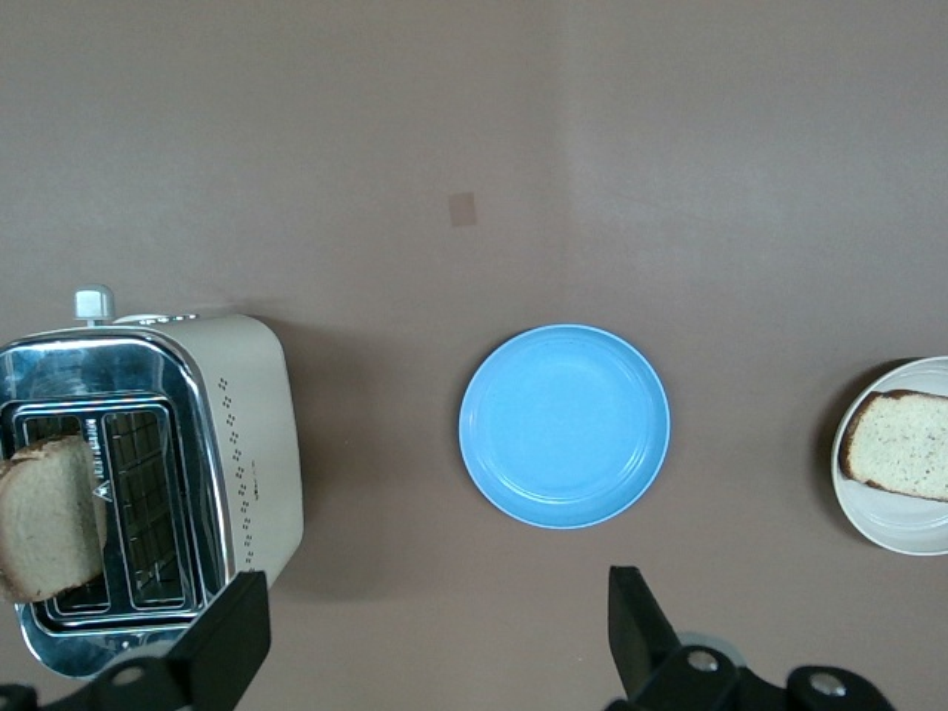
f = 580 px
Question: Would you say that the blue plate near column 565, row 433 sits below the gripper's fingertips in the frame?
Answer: no

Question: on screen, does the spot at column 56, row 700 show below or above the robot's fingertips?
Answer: below

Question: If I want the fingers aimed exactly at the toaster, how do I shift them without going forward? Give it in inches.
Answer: left 7.3 / up 0.6

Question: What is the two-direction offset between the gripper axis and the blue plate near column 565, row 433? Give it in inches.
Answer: right 3.7 / down 1.6

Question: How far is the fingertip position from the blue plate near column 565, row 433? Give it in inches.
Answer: 16.0

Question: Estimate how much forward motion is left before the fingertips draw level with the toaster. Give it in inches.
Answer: 8.4

